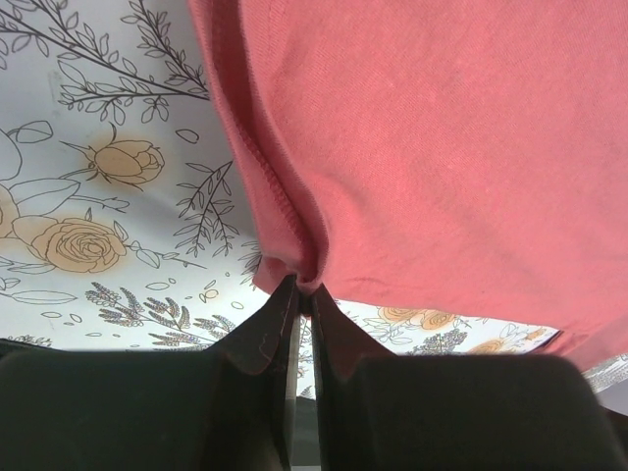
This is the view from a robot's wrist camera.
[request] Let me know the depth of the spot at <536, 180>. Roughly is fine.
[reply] About 0.18 m
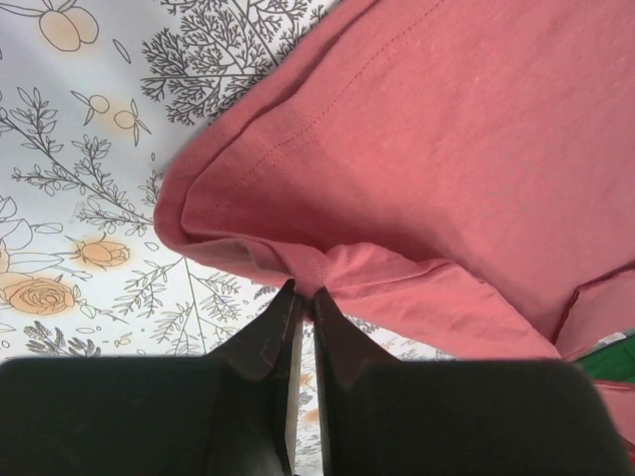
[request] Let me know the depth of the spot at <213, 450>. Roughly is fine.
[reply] About 0.04 m
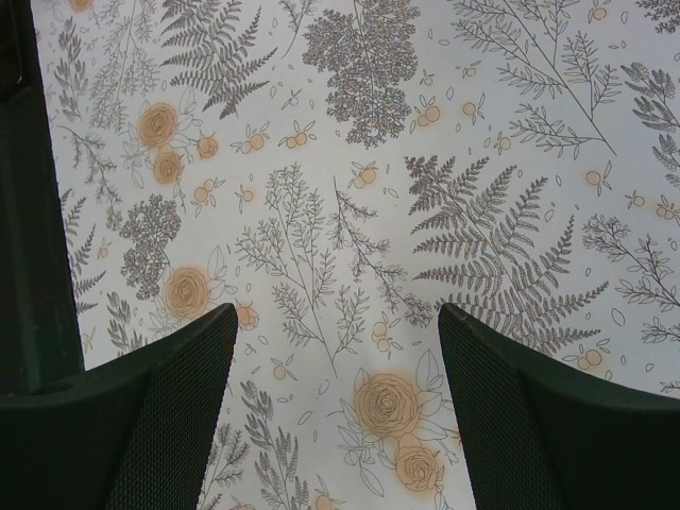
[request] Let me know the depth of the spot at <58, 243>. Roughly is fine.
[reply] About 0.36 m
